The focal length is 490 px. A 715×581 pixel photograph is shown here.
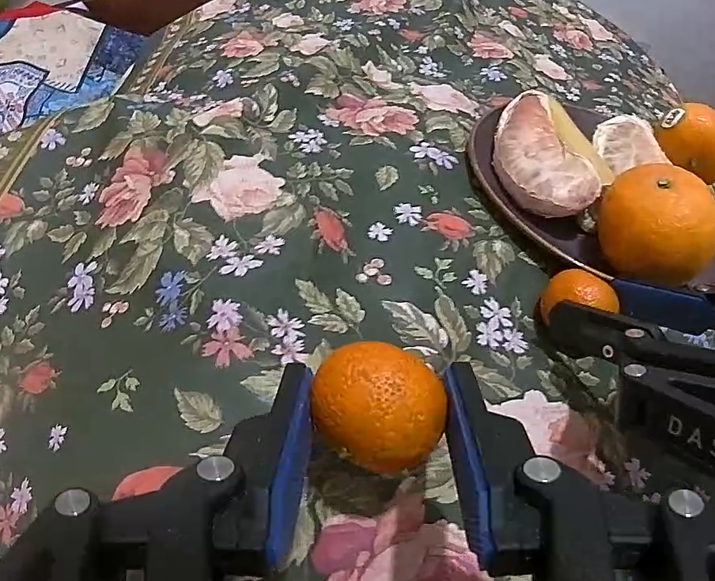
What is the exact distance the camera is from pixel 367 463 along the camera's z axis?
0.109 meters

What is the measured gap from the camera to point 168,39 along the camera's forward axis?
492 mm

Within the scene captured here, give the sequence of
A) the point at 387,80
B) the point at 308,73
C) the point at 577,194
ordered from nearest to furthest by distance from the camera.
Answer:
the point at 577,194, the point at 308,73, the point at 387,80

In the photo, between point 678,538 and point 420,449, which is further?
point 420,449

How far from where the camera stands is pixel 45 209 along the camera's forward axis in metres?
0.238

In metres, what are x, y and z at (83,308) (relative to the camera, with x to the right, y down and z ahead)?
(-0.125, 0.010, 0.197)

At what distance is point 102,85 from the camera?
0.643 metres

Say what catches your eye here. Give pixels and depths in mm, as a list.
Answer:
- floral cloth (143, 235): 209 mm

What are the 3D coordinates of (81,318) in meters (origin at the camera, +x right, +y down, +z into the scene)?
(-0.124, 0.015, 0.193)

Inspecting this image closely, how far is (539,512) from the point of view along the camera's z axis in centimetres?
7.0

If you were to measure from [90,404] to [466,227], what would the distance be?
0.190 meters

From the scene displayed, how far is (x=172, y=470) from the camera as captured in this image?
0.460 feet

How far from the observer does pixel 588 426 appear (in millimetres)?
176

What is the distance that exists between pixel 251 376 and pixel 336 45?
0.948 ft

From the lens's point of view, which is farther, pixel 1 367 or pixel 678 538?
pixel 1 367

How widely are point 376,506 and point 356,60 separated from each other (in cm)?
32.5

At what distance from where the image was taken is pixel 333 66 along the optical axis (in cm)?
32.3

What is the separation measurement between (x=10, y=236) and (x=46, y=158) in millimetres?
63
